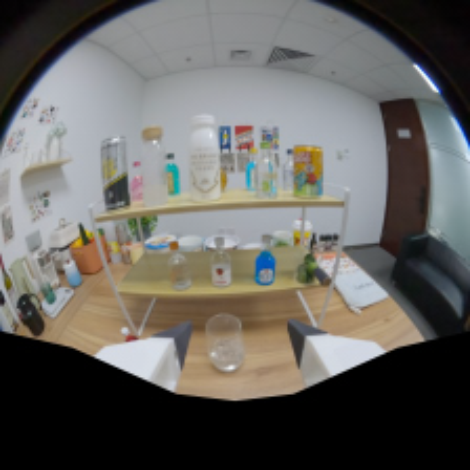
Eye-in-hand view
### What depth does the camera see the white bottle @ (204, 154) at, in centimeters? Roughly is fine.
26

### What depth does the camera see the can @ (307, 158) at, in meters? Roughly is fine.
0.27

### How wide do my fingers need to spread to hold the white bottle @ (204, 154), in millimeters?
44

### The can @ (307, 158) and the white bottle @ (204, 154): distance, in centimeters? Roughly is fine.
17

